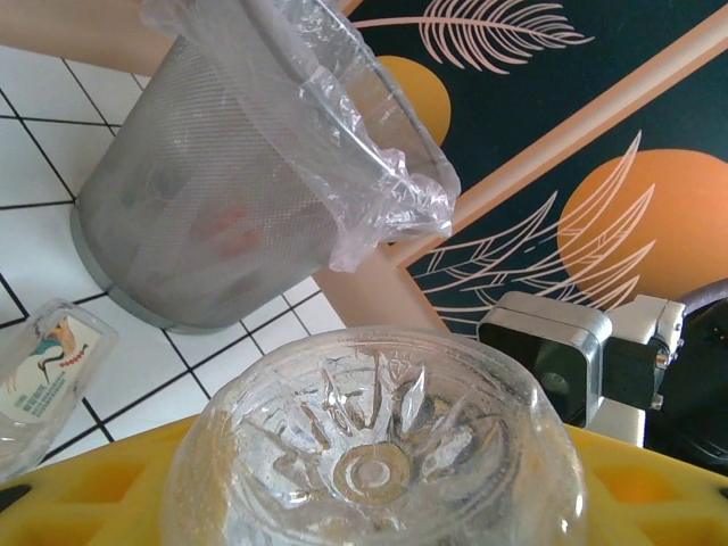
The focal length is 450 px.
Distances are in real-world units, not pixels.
<question>Estimate the distance that separates the spot at (369, 350) and the spot at (107, 61). Roughly is fine.</question>
<answer>67 centimeters</answer>
<question>Could you check which is nearer to the camera, the spot at (107, 61) or the spot at (702, 422)?</question>
<answer>the spot at (702, 422)</answer>
<question>is the spot at (567, 47) closer than 100 centimeters to the camera
Reply YES or NO.</question>
<answer>YES</answer>
